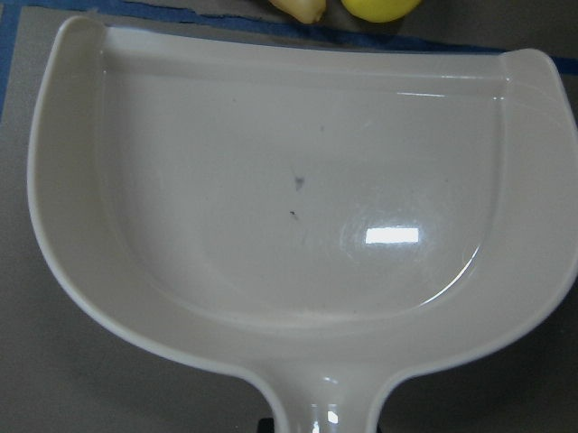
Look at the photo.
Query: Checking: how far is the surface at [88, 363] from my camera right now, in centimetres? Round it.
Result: 21 cm.
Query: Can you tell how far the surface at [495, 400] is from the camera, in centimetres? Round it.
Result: Around 22 cm.
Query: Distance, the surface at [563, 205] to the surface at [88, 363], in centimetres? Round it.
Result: Close to 24 cm.
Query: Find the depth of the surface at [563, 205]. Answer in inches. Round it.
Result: Estimated at 7 in.
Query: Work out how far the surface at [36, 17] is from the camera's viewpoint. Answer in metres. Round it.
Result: About 0.23 m from the camera.
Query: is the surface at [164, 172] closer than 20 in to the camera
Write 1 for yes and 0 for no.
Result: 1
